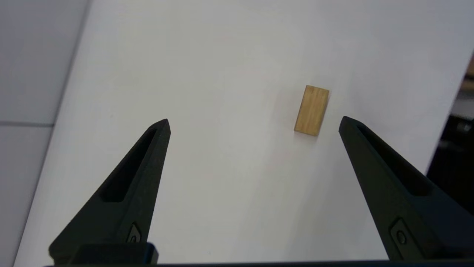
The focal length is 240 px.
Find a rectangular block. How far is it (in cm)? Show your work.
Location: (311, 110)
Edge pixels: (305, 134), (318, 87)
Size in pixels = √((318 - 305)² + (134 - 87)²) = 49 px
True size ≈ 5.9 cm
Distance from the camera = focal length · true size / size in pixels = 240 · 5.9 / 49 = 28.9 cm
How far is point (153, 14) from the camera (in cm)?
37.7
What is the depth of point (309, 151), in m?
0.326
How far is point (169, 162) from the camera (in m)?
0.371
